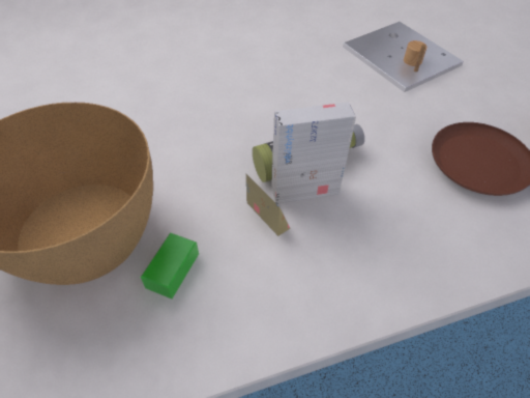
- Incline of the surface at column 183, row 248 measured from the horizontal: 1°
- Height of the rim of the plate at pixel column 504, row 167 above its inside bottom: 1.2cm
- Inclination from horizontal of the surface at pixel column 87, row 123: 83°
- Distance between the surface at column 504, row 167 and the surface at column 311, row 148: 29.0cm
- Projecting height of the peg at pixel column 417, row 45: 2.8cm
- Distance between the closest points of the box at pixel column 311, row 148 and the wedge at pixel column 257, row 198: 0.9cm
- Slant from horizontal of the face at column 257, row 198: 90°
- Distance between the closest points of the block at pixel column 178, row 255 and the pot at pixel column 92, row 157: 2.4cm
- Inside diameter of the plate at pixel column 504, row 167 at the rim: 13.0cm
